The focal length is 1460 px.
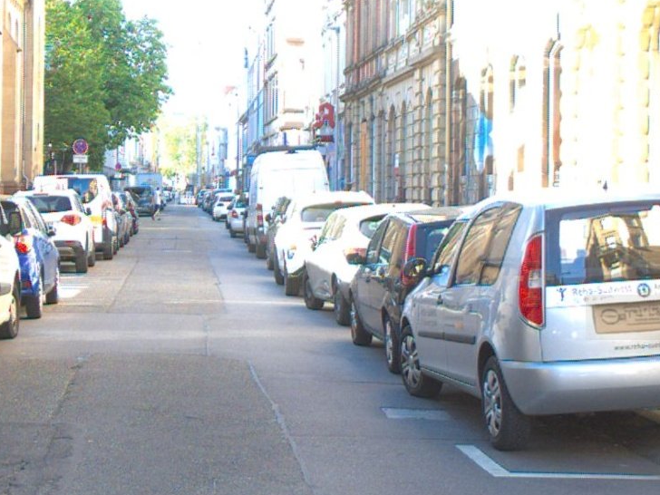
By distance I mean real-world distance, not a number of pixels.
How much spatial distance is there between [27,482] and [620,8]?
542 inches

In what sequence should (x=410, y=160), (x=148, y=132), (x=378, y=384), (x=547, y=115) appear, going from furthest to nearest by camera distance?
1. (x=148, y=132)
2. (x=410, y=160)
3. (x=547, y=115)
4. (x=378, y=384)

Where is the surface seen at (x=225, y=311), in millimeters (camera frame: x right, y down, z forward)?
(-1476, 860, 20545)

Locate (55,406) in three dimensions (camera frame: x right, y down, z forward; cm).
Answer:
(-210, 116, 1112)

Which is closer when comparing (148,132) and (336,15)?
(336,15)

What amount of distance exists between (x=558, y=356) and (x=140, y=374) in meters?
4.90

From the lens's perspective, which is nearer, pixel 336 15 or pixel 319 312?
pixel 319 312

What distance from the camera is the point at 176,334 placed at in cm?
1682

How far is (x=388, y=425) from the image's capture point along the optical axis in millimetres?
10647

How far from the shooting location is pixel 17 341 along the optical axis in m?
15.8

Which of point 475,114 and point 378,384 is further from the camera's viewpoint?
point 475,114

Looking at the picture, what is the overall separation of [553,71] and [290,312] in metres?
6.50

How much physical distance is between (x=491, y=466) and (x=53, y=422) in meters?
3.13

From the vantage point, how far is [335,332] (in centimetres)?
1834

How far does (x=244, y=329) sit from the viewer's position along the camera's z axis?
59.1 feet

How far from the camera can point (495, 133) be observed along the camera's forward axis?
29279 millimetres

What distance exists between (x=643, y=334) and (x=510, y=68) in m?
18.1

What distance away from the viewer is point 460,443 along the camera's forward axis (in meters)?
10.0

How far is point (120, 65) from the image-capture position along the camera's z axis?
77807 mm

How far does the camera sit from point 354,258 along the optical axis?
15.8 m

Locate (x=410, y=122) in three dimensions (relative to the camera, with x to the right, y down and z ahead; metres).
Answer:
(2.07, -3.09, 38.13)

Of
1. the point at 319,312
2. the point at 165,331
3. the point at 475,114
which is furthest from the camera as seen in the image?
the point at 475,114

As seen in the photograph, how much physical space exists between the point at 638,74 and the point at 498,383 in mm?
10487
